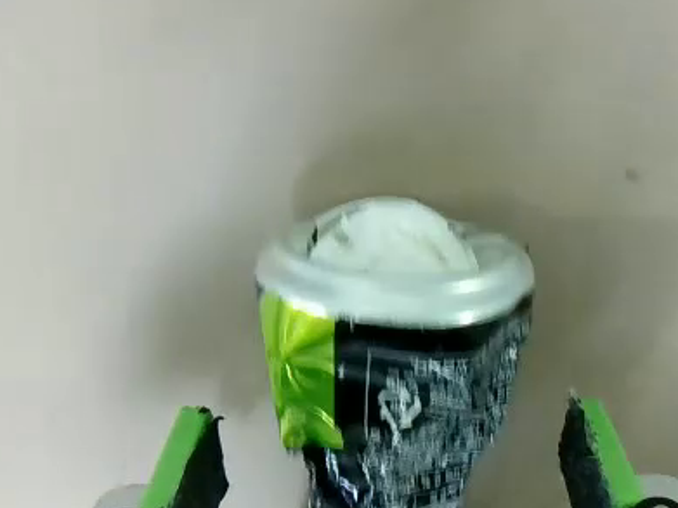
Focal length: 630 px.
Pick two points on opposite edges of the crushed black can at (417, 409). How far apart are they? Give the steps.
Real size ≈ 4.7 cm
Edge pixels: (276, 419), (507, 404)
Size in pixels = √((507 − 276)² + (419 − 404)²) = 231 px
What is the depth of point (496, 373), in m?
0.119
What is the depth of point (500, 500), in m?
0.180
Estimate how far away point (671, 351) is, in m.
0.165
